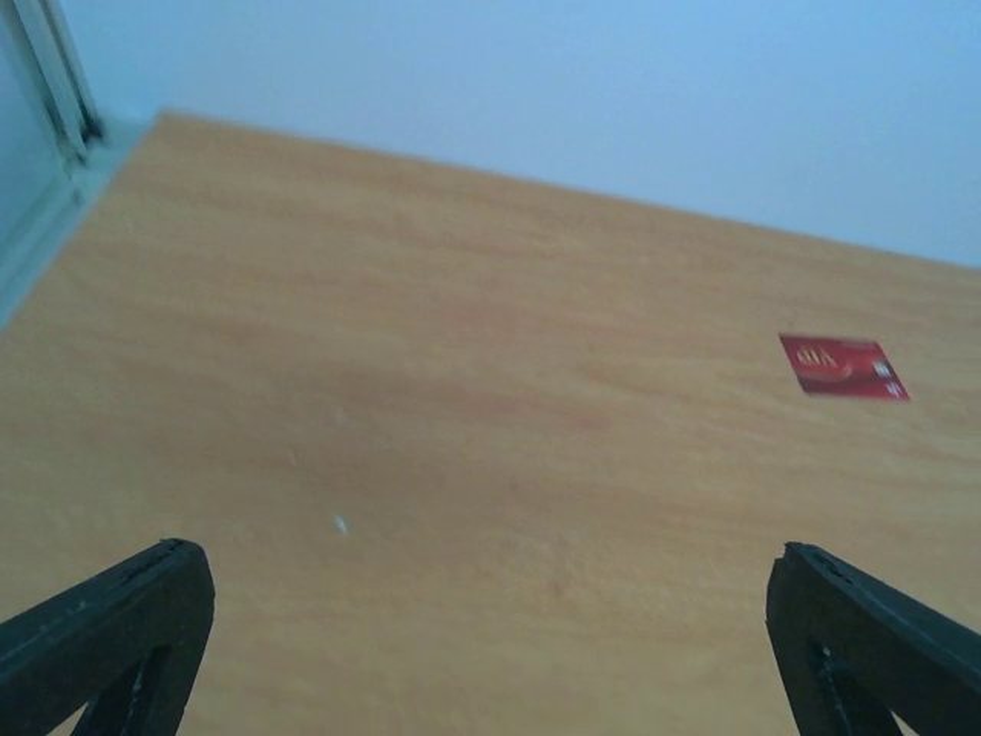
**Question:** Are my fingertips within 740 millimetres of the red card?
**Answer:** yes

